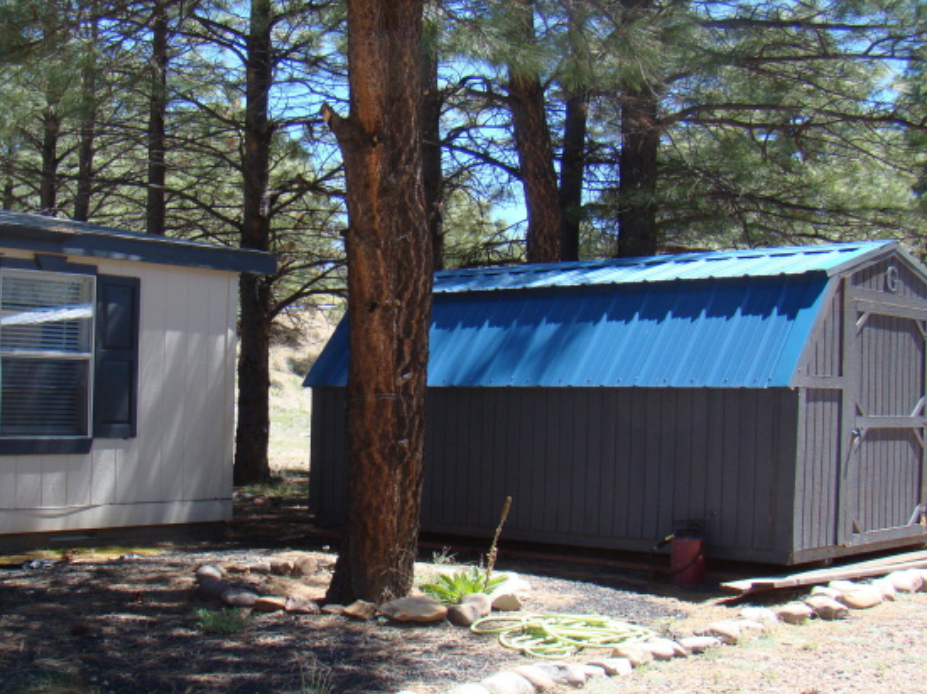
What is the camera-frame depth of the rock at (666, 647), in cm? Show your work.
Edges: (645, 648), (685, 648)
Actual size across the line of sight ~ 19.3 cm
Size in the image = 685 - 645 = 40 px
Focal length ~ 1130 px
Depth = focal length * actual size / size in the image = 1130 * 19.3 / 40 = 545.2 cm
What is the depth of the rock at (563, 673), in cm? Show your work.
Edges: (537, 665), (584, 671)
Actual size across the line of sight ~ 20.9 cm
Size in the image = sqrt((584 - 537)**2 + (671 - 665)**2) = 47 px
Depth = focal length * actual size / size in the image = 1130 * 20.9 / 47 = 502.5 cm
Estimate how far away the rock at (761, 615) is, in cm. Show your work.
Edges: (738, 609), (779, 622)
Actual size across the line of sight ~ 24.2 cm
Size in the image = sqrt((779 - 738)**2 + (622 - 609)**2) = 43 px
Depth = focal length * actual size / size in the image = 1130 * 24.2 / 43 = 636.0 cm
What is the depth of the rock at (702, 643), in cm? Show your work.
Edges: (681, 645), (721, 640)
Actual size across the line of sight ~ 20.2 cm
Size in the image = sqrt((721 - 681)**2 + (645 - 640)**2) = 40 px
Depth = focal length * actual size / size in the image = 1130 * 20.2 / 40 = 570.6 cm
